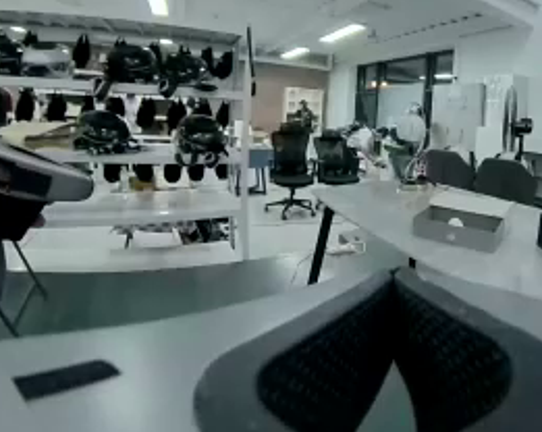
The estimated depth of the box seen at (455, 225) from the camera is 77 cm.
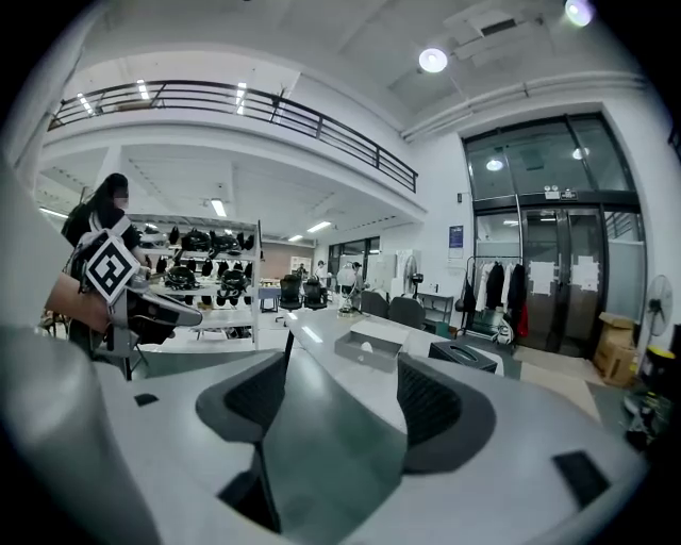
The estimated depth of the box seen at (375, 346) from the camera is 63 cm.
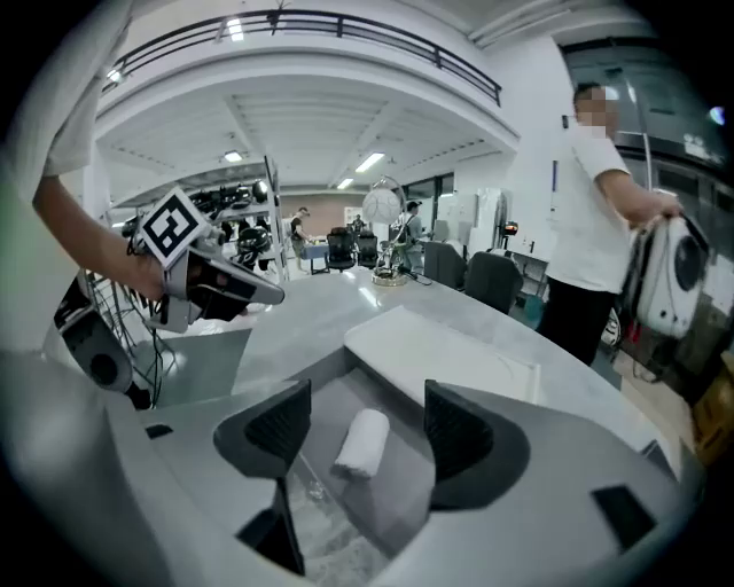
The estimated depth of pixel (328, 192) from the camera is 459 cm.
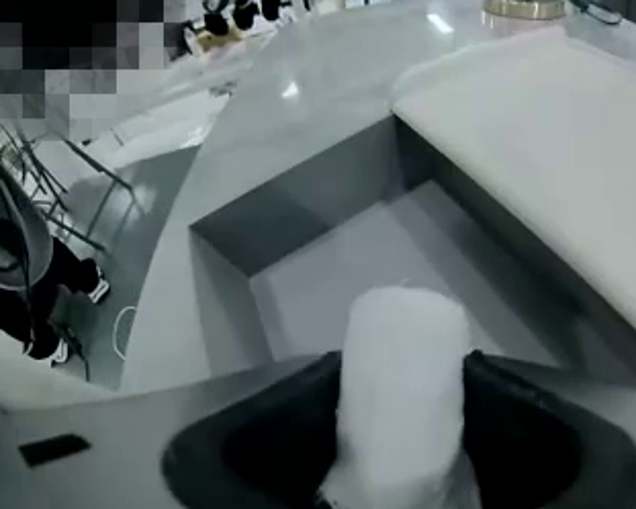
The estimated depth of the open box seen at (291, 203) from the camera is 16 cm.
